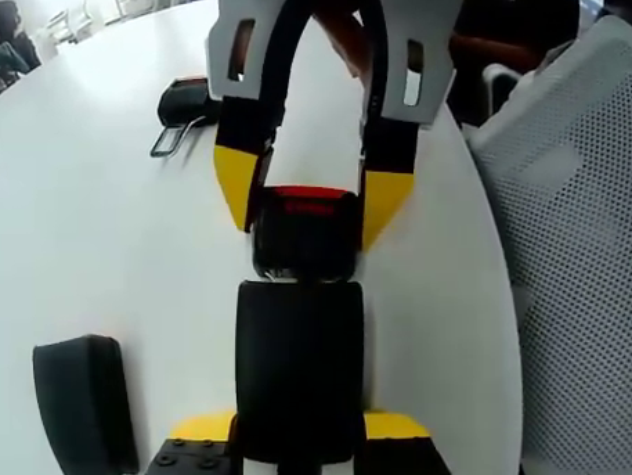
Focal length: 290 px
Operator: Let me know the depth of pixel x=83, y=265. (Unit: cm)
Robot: roughly 14.4 centimetres
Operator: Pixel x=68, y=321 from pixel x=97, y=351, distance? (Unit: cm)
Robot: roughly 5.4 centimetres
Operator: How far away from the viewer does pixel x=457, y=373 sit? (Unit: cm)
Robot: roughly 12.5 centimetres
